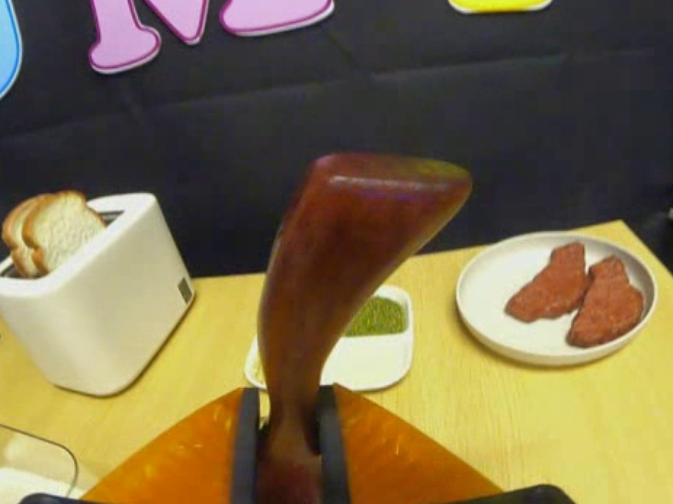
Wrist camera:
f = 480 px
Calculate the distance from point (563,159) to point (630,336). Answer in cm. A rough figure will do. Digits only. 40
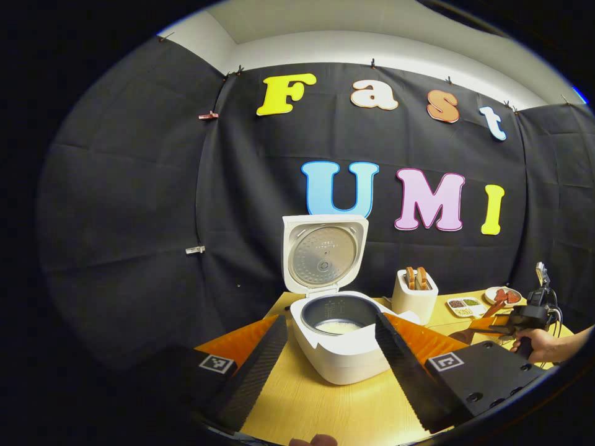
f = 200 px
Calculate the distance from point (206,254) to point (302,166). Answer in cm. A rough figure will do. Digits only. 64
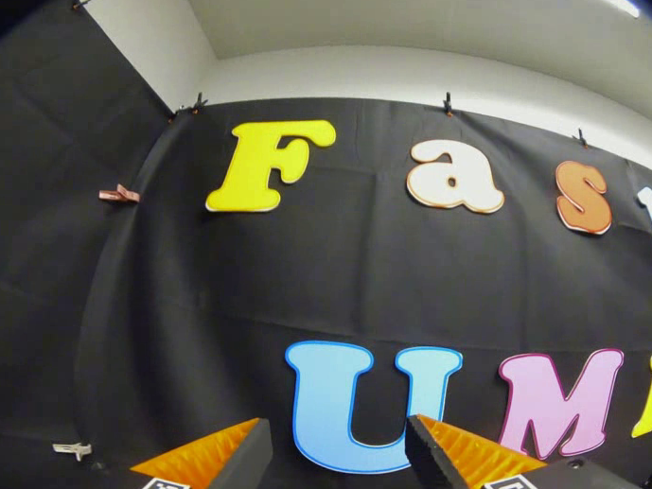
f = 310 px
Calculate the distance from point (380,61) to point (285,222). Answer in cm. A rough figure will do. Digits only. 80
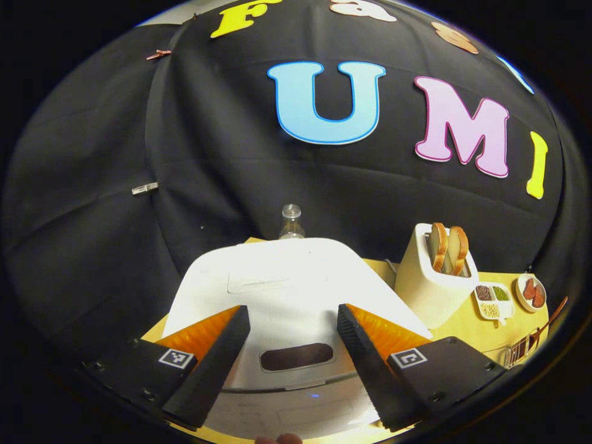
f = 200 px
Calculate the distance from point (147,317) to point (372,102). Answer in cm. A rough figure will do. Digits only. 124
